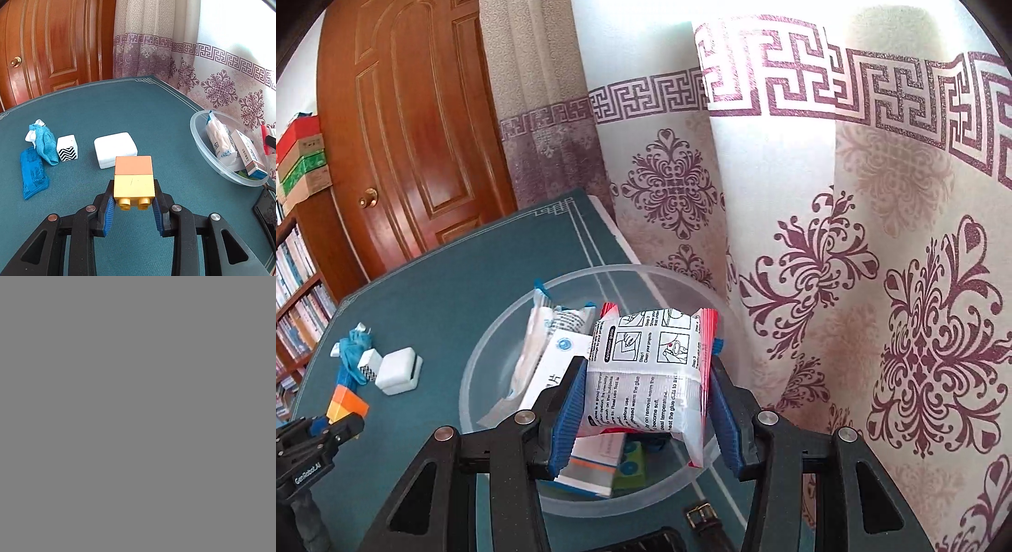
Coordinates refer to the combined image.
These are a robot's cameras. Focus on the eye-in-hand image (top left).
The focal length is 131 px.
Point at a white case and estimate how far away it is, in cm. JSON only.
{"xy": [116, 148], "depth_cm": 19.1}
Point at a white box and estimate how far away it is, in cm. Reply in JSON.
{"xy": [247, 152], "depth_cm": 16.5}
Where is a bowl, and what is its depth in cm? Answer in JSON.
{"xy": [199, 146], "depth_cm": 20.0}
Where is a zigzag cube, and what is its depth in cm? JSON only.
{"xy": [67, 148], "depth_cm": 18.5}
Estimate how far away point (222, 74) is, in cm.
30.8
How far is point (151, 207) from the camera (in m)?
0.159
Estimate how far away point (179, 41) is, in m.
0.397
